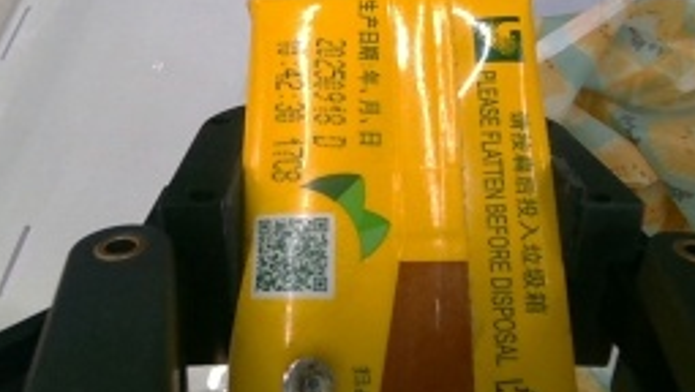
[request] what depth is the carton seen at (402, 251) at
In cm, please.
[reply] ~8.7 centimeters.
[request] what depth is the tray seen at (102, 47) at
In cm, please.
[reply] ~31.2 centimeters.
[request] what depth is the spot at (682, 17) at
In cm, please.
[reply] ~24.6 centimeters.
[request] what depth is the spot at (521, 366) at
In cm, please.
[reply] ~8.3 centimeters.
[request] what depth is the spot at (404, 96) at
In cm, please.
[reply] ~9.3 centimeters.
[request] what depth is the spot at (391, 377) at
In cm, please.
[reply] ~8.2 centimeters.
